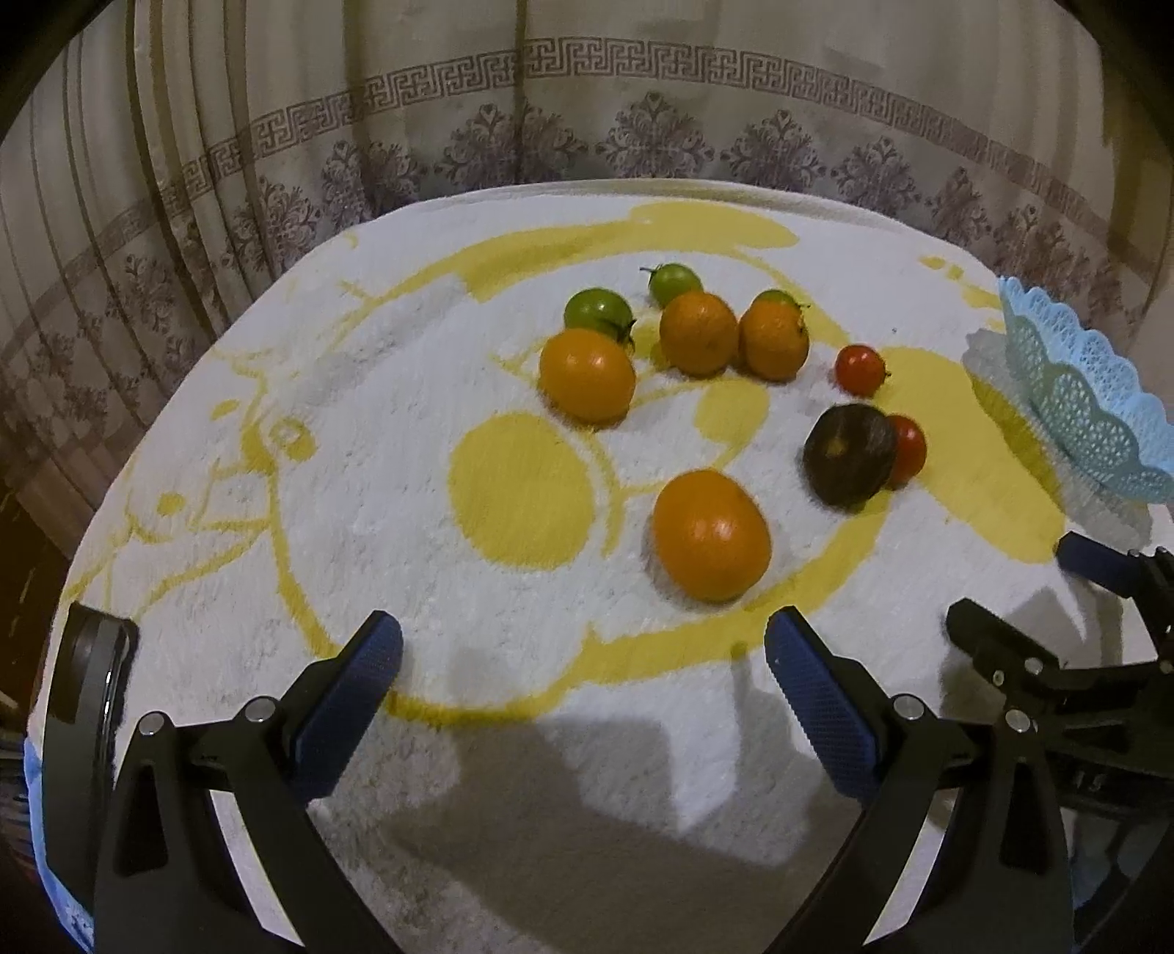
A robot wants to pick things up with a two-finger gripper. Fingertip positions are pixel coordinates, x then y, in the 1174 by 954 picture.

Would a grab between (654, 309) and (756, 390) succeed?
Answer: Yes

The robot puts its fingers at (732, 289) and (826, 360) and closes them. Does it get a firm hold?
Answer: No

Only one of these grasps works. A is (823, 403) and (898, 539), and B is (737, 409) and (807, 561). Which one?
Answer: A

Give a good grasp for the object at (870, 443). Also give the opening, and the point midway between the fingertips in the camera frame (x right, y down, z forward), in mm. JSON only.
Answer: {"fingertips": [[785, 426], [897, 512]], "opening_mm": 60, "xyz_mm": [104, -7, 160]}

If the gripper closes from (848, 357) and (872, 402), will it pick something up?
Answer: Yes

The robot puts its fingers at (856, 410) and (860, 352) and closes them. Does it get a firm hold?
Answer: Yes

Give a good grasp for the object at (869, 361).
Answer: [[814, 345], [901, 412]]

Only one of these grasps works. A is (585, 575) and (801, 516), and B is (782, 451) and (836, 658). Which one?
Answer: A

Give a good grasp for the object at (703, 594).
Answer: [[621, 511], [794, 582]]

